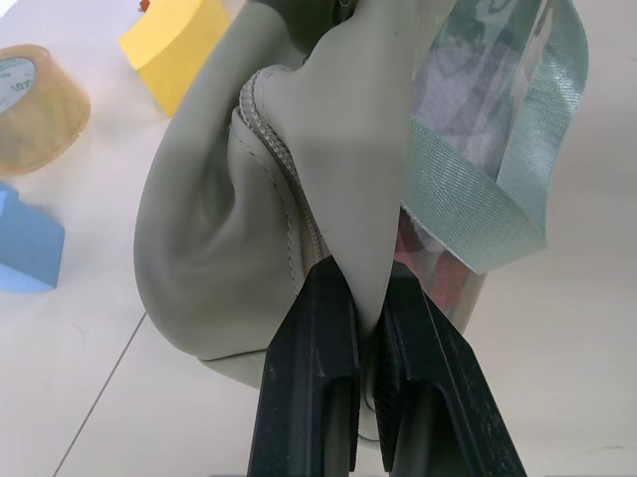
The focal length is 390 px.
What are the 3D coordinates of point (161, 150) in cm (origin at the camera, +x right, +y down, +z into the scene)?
(-3.4, -2.0, 8.6)

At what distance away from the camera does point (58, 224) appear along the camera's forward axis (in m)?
0.281

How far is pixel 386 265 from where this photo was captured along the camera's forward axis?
0.232 feet

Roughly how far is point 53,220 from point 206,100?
269mm

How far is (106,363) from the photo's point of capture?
0.230 meters

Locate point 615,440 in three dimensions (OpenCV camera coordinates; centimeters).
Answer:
(12.1, 8.1, 15.8)

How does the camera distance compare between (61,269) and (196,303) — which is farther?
(61,269)

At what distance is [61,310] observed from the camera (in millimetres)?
253

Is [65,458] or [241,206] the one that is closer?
[241,206]

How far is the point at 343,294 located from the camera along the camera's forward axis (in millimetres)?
71

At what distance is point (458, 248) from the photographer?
0.383ft

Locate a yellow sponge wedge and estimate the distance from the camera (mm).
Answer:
(171, 34), 285 mm

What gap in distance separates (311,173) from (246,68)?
34mm

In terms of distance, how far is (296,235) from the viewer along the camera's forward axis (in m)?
0.092

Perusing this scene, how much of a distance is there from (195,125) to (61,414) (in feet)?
0.721

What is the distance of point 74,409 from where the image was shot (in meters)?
0.221

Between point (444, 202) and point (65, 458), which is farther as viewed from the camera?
point (65, 458)

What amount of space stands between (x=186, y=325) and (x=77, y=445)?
17.6 centimetres
